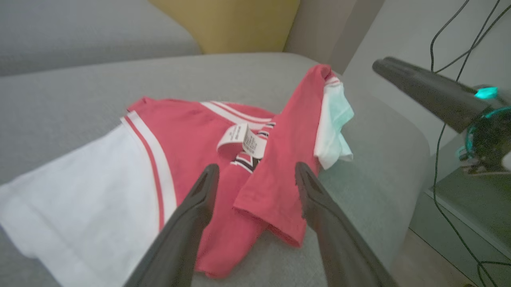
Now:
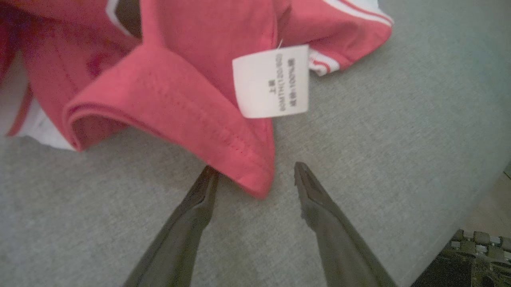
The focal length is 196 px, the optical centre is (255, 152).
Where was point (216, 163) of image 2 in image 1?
moved
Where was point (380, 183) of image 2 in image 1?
out of view
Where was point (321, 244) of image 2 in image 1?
on the gripper
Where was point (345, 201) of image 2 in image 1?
out of view
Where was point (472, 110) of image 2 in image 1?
hidden
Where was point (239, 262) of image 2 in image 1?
out of view
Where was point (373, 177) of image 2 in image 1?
out of view
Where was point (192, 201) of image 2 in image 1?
on the gripper
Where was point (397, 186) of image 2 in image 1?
out of view
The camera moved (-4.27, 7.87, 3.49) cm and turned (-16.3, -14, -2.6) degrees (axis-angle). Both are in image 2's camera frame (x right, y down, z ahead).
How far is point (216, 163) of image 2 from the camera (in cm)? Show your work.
Same point in image 1: it moved, so can't triangulate
Depth by eye ≈ 8.4 cm
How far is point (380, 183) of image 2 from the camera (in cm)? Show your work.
Same point in image 1: out of view, so can't triangulate
Depth by eye ≈ 12.8 cm
